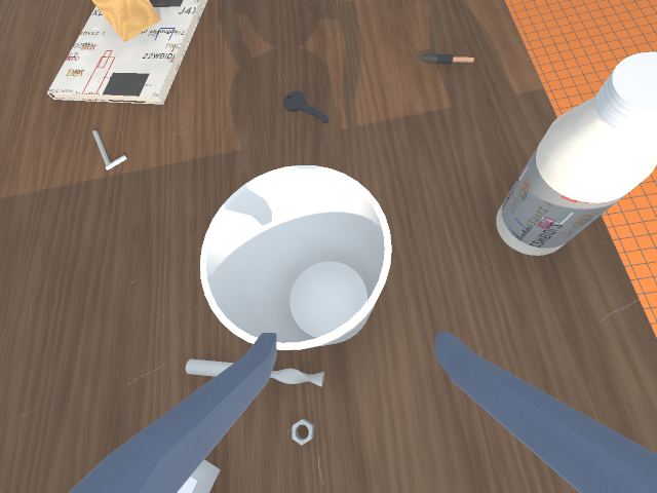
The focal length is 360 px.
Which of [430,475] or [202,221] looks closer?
[430,475]

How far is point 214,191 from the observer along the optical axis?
1.030 feet

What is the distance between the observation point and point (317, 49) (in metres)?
0.355

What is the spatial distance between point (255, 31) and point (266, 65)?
0.053 m

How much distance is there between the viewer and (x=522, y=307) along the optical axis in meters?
0.240

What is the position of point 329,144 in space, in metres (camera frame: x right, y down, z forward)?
(0.000, -0.089, 0.312)

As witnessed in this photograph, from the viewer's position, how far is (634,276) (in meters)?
0.902

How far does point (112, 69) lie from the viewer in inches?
14.92

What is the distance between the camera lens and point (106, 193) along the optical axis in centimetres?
33.3

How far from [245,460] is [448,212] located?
0.223m

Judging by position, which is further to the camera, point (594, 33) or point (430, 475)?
point (594, 33)

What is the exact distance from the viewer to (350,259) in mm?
252

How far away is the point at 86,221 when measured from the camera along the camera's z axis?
325 millimetres

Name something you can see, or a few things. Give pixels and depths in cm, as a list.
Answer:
- cup (297, 258): 25.2 cm
- book (130, 61): 37.9 cm
- plug (445, 59): 31.8 cm
- nut (297, 435): 23.0 cm
- bottle (585, 161): 16.3 cm
- hex key (104, 153): 34.6 cm

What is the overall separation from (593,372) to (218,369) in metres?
0.240

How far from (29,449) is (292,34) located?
1.375 feet

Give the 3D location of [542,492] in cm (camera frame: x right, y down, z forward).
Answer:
(12.1, 13.9, 20.3)

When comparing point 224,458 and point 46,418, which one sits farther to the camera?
point 46,418
